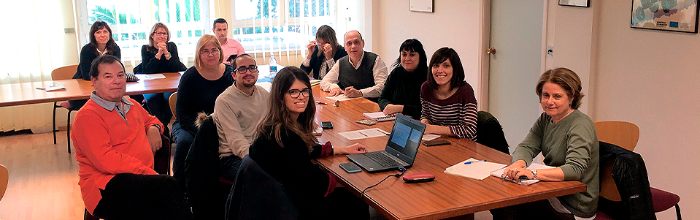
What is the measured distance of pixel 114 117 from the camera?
3.17 m

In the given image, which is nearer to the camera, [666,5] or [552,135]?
[552,135]

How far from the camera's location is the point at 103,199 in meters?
3.01

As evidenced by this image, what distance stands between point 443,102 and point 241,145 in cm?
113

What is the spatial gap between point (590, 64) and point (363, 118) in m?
1.57

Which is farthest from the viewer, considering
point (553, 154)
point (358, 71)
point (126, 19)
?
point (126, 19)

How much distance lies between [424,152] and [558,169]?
717mm

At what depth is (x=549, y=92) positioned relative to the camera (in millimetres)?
2771

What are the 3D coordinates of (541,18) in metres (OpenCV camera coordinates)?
(1.49, -0.71, 5.02)

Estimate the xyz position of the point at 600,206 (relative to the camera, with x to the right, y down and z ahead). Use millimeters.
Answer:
(1122, 432, 2888)

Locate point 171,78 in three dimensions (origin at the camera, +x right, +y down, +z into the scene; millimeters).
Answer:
(-1601, -281, 5780)

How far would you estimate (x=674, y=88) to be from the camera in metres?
3.74

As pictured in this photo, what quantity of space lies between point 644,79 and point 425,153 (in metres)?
1.70

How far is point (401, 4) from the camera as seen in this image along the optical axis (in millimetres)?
6980

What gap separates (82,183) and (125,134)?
31cm

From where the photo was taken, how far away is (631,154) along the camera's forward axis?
2.63 meters

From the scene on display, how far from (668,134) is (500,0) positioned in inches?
81.9

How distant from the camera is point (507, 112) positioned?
566 centimetres

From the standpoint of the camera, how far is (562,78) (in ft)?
8.98

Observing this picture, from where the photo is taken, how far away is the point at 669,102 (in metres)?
3.78

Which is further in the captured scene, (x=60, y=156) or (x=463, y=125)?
(x=60, y=156)

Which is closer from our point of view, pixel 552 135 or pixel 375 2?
pixel 552 135

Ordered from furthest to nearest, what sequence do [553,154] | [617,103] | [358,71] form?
[358,71], [617,103], [553,154]
